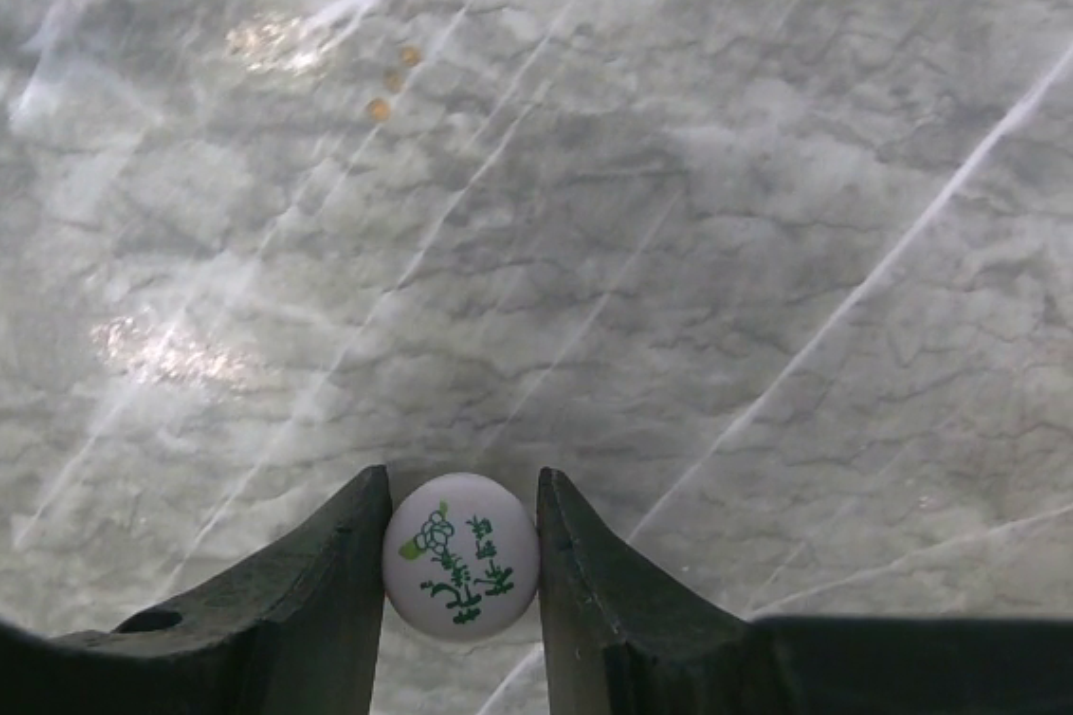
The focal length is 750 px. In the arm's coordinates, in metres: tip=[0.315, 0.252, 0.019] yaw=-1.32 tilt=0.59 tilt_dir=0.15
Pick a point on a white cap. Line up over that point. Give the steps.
White cap: at (463, 552)
Where the gripper would land: (460, 488)
Offset right in the picture ≈ 0.000 m
Offset up in the picture ≈ -0.001 m
Picture right, in the arm's axes = (cos(yaw), sin(yaw)) = (cos(-1.32), sin(-1.32)) = (0.248, -0.969)
Picture up, in the arm's axes = (-sin(yaw), cos(yaw)) = (0.969, 0.248)
Move = offset right * picture right + offset up * picture up = 0.000 * (0.248, -0.969) + (-0.001) * (0.969, 0.248) = (-0.001, 0.000) m
Target = tip + move = (0.315, 0.252) + (-0.001, 0.000) = (0.314, 0.252) m
Distance to move = sqrt((-0.001)^2 + 0.000^2) = 0.001 m
Lined up to begin with (within 0.02 m)? 0.001 < 0.02, so yes
